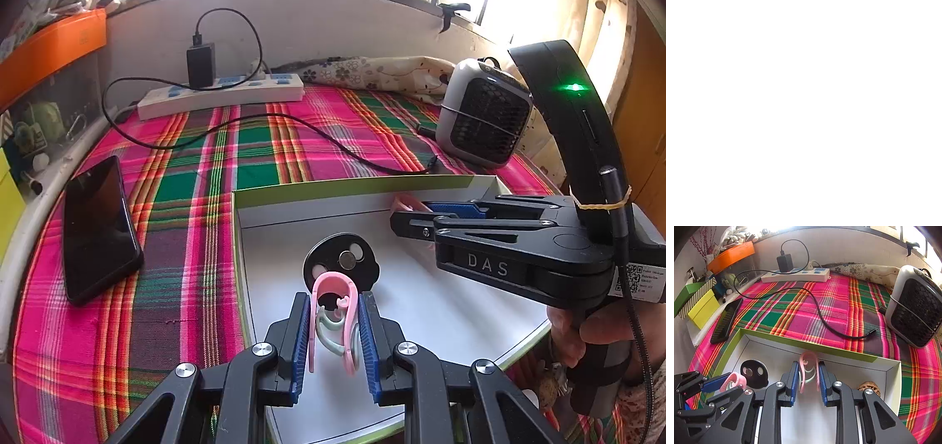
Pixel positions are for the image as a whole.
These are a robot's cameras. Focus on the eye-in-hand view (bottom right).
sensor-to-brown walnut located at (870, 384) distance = 9cm
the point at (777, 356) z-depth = 15cm
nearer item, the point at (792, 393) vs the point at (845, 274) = the point at (792, 393)
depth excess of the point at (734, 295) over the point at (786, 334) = 17cm
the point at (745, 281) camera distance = 38cm
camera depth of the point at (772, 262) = 38cm
